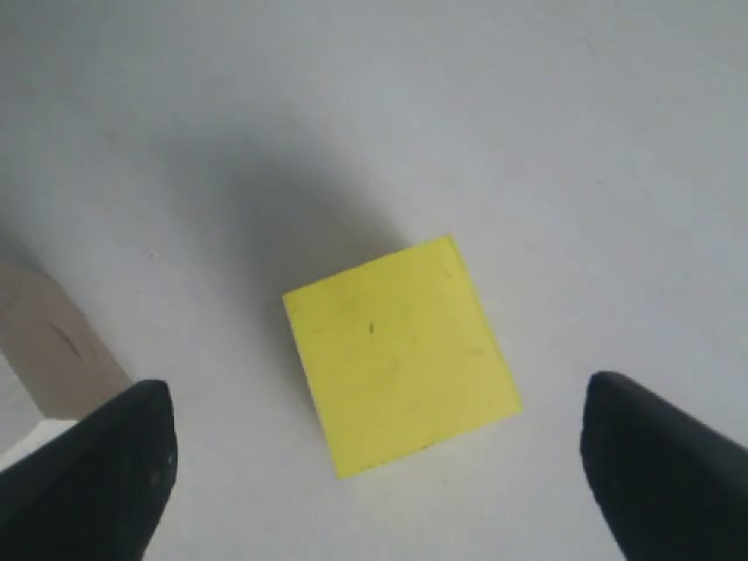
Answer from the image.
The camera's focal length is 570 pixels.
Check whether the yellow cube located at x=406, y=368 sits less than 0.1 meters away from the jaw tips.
yes
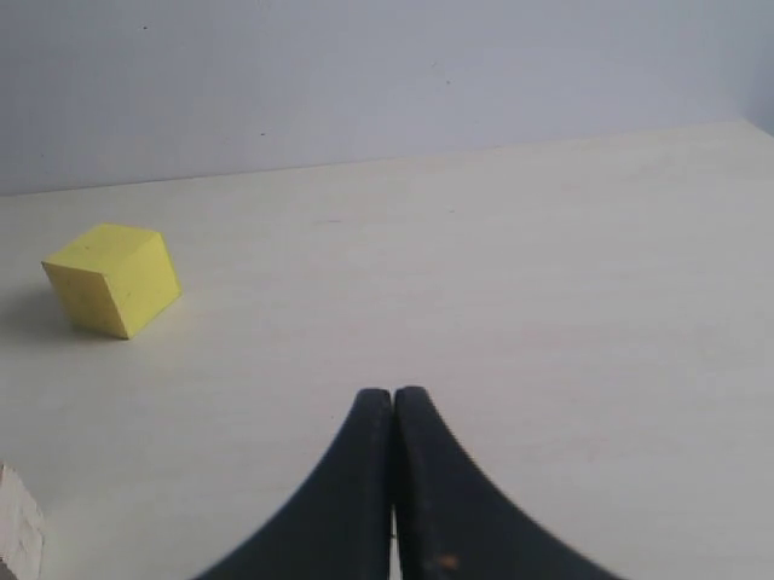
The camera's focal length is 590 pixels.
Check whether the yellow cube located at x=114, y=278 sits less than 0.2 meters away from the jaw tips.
no
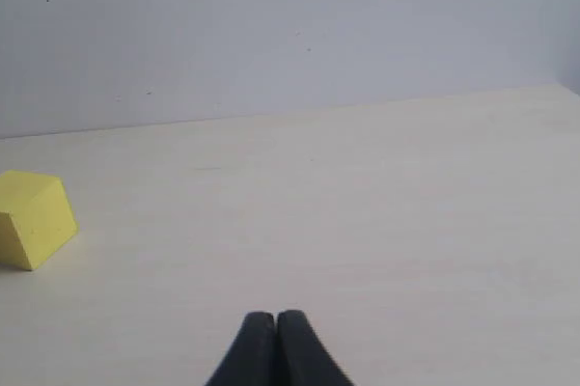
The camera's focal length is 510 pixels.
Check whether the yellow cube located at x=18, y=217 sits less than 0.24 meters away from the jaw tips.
no
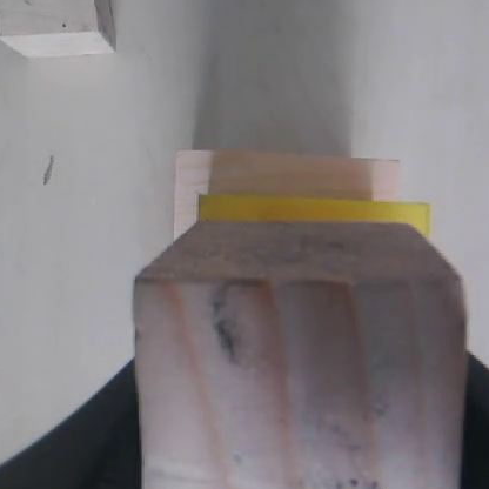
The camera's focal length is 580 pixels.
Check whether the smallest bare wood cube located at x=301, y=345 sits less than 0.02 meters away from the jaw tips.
no
